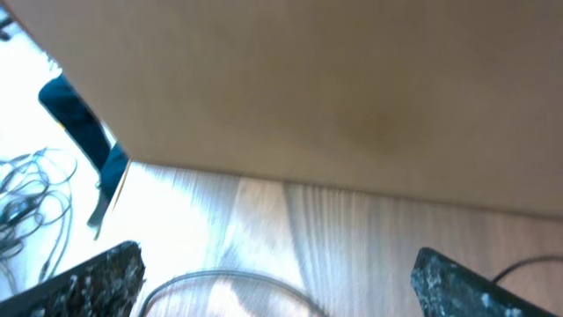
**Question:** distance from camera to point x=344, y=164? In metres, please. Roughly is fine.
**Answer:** Point x=344, y=164 appears at a camera distance of 0.28m.

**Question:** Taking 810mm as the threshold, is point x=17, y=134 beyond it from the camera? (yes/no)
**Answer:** yes

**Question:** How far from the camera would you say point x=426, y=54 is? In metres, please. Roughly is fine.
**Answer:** Point x=426, y=54 has a depth from the camera of 0.16m.

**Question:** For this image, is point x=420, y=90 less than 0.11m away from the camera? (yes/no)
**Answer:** no

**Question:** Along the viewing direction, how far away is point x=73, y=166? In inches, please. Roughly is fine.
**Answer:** Relative to the camera, point x=73, y=166 sits at a depth of 45in.

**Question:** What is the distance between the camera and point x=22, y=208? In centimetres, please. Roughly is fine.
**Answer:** The depth of point x=22, y=208 is 108cm.

